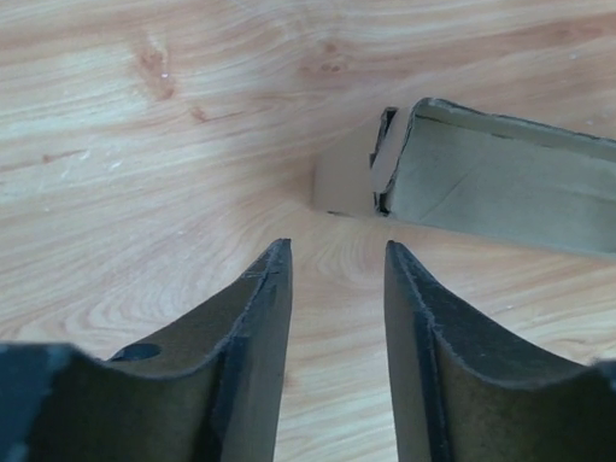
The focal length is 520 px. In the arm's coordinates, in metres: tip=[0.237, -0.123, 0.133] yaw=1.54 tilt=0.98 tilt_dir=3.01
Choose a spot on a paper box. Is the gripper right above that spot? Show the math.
Paper box: pixel (593, 191)
Spot straight below the gripper: (300, 241)
Error right in the image ≈ 0.076 m
Error up in the image ≈ 0.018 m
Image right, in the arm's axes = (cos(yaw), sin(yaw)) = (cos(1.54), sin(1.54)) = (0.031, 1.000)
Image up, in the arm's axes = (-sin(yaw), cos(yaw)) = (-1.000, 0.031)
Move = error right × image right + error up × image up = 0.076 × (0.031, 1.000) + 0.018 × (-1.000, 0.031) = (-0.016, 0.077) m
New position = tip + move = (0.237, -0.123) + (-0.016, 0.077) = (0.221, -0.046) m
Length of the move = √((-0.016)² + 0.077²) = 0.079 m
Lined up (within 0.02 m)? 0.079 ≥ 0.02, so no
